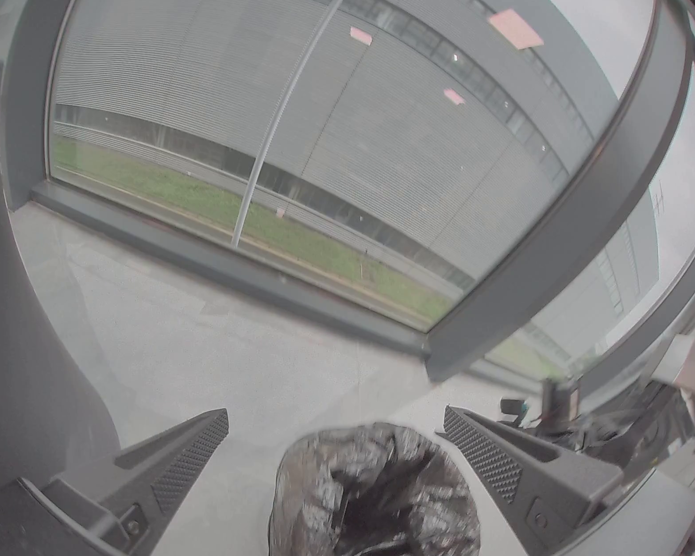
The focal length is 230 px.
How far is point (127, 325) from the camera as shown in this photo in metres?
0.330

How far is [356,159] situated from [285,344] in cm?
44.1

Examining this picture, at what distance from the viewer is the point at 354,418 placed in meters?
0.458

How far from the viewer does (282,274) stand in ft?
1.984

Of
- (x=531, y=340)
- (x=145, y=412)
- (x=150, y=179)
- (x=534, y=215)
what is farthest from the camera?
(x=531, y=340)

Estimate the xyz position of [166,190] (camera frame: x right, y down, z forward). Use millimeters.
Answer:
(-445, -229, 457)

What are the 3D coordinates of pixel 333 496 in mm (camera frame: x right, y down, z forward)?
(-9, 174, 136)

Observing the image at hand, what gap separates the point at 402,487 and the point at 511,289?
54.0 centimetres

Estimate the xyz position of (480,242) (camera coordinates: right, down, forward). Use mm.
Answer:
(357, -100, 574)

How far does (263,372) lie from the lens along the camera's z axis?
0.431 meters

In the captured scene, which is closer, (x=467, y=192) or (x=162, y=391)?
(x=162, y=391)

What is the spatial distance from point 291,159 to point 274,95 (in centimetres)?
13.6

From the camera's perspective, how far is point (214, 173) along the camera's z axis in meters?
0.452

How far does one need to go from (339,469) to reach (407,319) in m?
0.602

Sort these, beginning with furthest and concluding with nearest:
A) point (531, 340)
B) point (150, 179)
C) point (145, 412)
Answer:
point (531, 340)
point (150, 179)
point (145, 412)

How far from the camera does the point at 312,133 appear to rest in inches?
16.63

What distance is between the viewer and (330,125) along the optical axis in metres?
0.414

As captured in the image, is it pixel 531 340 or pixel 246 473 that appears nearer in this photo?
pixel 246 473

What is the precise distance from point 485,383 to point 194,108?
129.3 cm

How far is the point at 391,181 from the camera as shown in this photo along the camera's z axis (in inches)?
19.15

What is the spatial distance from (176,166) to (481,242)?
790mm

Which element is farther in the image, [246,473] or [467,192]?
[467,192]

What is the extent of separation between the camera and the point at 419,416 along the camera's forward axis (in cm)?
55.0
